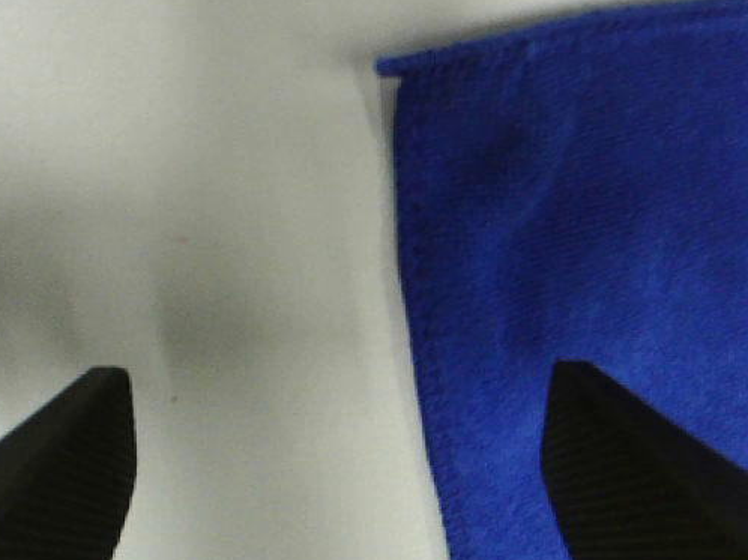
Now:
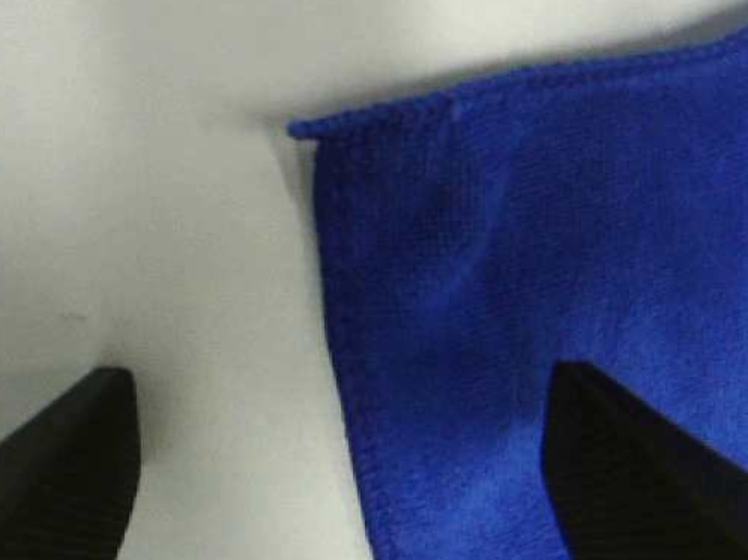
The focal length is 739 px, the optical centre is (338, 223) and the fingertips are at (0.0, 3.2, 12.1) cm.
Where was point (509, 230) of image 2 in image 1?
[574, 170]
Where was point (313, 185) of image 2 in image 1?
[394, 121]
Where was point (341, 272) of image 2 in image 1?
[415, 205]
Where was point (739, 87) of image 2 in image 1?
out of view
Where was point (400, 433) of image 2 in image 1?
[463, 357]
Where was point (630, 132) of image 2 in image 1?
[694, 77]
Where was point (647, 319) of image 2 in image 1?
[701, 260]
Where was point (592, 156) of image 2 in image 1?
[657, 100]
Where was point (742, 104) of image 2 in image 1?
out of view
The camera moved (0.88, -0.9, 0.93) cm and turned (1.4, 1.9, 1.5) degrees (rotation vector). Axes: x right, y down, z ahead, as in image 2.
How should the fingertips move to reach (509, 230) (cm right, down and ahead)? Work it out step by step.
Match in image 1: (574, 170)
Lens distortion: small
With the camera's turn undone = (574, 170) rotated by (-1.4, -1.9, -1.5) degrees = (546, 183)
Disparity in y = 183 − 230 = -47 px
Pixels from centre = 183 − 223 = -40 px
Depth = (focal length × move down − pixels from centre × move ahead) ÷ disparity = (739 × (-0.9) − (-40) × 0.93) ÷ (-47) = (-665.1 − (-37.2)) ÷ (-47) = -627.9 ÷ (-47) = 13.4 cm
Right of the camera = (x − centre x) × depth ÷ focal length = (509 − 338) × 13.4 ÷ 739 = 3.1 cm
Down from the camera = (y − centre y) × depth ÷ focal length = (230 − 223) × 13.4 ÷ 739 = 0.1 cm
Offset = (right, down, depth) − fingertips = (3.1, 0.1, 13.4) − (0.0, 3.2, 12.1) = (3.1, -3.1, 1.3) cm
If I closed now, would that point be between the fingertips? no
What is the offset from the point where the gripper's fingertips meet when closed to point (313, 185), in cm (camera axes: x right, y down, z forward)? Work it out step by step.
Match in image 1: (394, 121)
Lens distortion: small
With the camera's turn undone = (394, 121) rotated by (-1.4, -1.9, -1.5) degrees = (367, 138)
Disparity in x = 367 − 313 = 54 px
Pixels from centre = 367 − 338 = 29 px
Depth = (focal length × move right − pixels from centre × move ahead) ÷ disparity = (739 × 0.88 − 29 × 0.93) ÷ 54 = (650.32 − 26.97) ÷ 54 = 623.35 ÷ 54 = 11.5 cm
Right of the camera = (x − centre x) × depth ÷ focal length = (313 − 338) × 11.5 ÷ 739 = -0.4 cm
Down from the camera = (y − centre y) × depth ÷ focal length = (185 − 223) × 11.5 ÷ 739 = -0.6 cm
Offset = (right, down, depth) − fingertips = (-0.4, -0.6, 11.5) − (0.0, 3.2, 12.1) = (-0.4, -3.8, -0.6) cm
If I closed now, would that point be between the fingertips? no
